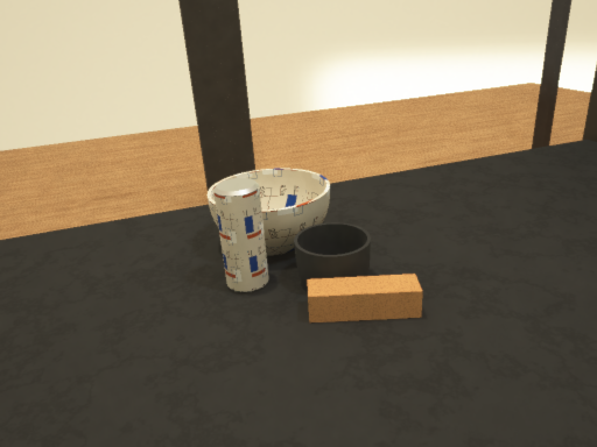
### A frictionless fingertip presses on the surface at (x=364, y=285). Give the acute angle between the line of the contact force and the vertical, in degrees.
0

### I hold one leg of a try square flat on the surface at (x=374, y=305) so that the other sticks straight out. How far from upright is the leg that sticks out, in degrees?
90

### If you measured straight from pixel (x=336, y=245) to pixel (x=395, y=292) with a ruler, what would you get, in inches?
6

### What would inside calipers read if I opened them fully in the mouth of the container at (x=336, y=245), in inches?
3

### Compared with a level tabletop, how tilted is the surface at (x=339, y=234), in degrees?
88

